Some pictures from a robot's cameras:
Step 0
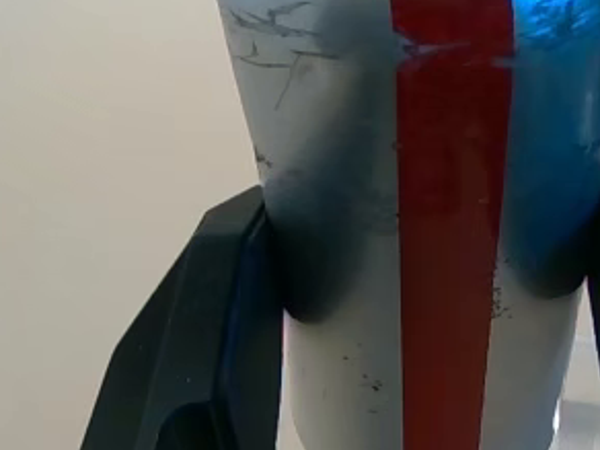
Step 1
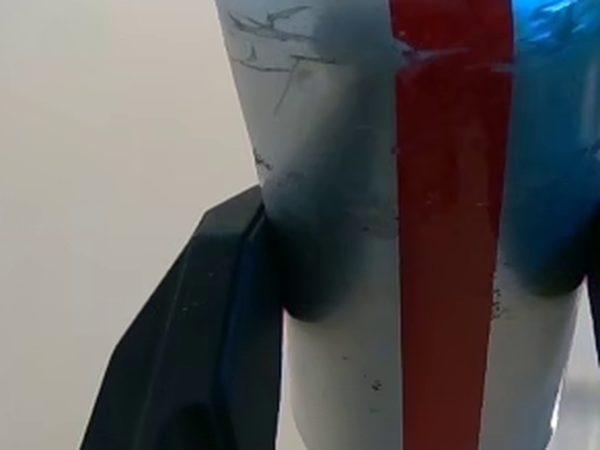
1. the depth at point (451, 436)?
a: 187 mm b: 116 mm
b
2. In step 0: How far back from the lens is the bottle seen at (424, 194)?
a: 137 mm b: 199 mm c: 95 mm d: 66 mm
c
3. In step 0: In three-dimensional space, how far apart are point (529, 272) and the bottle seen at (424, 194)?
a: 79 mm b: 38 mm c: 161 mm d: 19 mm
d
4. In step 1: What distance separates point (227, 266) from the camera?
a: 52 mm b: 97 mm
b
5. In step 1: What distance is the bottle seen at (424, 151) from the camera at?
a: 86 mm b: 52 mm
a
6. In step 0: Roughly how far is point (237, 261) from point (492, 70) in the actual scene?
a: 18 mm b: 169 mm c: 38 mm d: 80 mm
c
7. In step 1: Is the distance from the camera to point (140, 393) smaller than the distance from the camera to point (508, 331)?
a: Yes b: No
a
